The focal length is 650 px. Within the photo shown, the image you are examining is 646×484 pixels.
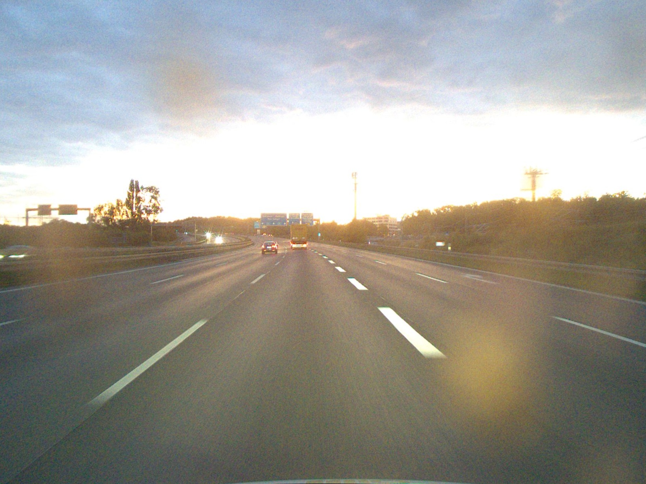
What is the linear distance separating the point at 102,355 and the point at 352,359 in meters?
3.44

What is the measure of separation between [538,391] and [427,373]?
1422 millimetres

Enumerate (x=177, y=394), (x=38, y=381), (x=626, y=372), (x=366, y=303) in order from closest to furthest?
1. (x=177, y=394)
2. (x=38, y=381)
3. (x=626, y=372)
4. (x=366, y=303)

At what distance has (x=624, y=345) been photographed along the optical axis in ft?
32.6

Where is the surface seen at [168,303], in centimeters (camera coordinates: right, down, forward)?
(-392, 150, 1661)

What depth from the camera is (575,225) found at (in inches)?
1427

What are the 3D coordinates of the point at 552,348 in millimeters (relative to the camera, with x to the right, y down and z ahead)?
(3372, 1494, 9599)

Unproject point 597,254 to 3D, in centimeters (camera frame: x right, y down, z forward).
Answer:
(1234, 53, 2928)

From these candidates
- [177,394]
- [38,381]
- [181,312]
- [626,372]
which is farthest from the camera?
[181,312]

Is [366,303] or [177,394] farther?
[366,303]

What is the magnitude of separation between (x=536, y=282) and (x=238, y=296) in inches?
476

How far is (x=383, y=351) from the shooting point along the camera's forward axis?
9296 mm

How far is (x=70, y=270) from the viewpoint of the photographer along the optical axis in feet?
106

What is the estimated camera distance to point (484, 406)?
20.6 feet

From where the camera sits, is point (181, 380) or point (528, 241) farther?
point (528, 241)

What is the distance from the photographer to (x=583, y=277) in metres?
23.5

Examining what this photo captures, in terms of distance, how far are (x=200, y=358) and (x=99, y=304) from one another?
8734 mm

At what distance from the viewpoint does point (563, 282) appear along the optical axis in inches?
935

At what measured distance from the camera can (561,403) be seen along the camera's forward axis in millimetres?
6308

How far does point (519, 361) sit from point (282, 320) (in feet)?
17.9

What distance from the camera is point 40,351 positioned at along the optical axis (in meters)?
9.31

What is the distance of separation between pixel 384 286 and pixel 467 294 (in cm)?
417
